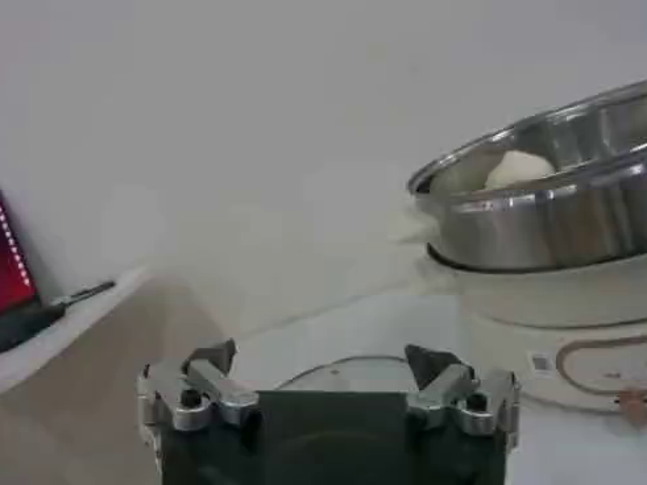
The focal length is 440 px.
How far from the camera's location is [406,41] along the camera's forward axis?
0.672m

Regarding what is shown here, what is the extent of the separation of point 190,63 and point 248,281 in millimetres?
392

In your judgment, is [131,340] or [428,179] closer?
[428,179]

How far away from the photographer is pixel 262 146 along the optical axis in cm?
73.9

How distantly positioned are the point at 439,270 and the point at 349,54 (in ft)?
1.374

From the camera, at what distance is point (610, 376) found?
0.351 meters

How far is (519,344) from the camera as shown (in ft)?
1.282

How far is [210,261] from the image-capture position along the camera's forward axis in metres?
0.808

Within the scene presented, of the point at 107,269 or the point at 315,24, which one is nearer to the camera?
the point at 315,24

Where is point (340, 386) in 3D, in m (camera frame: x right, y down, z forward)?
(0.022, 0.189, 0.571)

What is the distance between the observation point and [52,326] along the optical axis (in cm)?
61.1

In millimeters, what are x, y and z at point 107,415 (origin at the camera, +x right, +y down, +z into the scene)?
(-473, 378, 919)

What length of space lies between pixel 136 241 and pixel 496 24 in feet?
2.312

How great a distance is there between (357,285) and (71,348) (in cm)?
60.9

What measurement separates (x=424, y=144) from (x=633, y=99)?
0.291 metres

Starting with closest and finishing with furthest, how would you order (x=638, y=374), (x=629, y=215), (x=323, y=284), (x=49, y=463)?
1. (x=629, y=215)
2. (x=638, y=374)
3. (x=323, y=284)
4. (x=49, y=463)

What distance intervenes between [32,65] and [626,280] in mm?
896

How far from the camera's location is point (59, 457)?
0.958m

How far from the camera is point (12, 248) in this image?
793mm

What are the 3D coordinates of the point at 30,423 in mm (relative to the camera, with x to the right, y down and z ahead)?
(-658, 407, 934)

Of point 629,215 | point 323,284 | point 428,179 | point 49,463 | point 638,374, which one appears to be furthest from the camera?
point 49,463

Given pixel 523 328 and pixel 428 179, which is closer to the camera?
pixel 523 328

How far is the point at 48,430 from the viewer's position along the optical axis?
3.078 ft
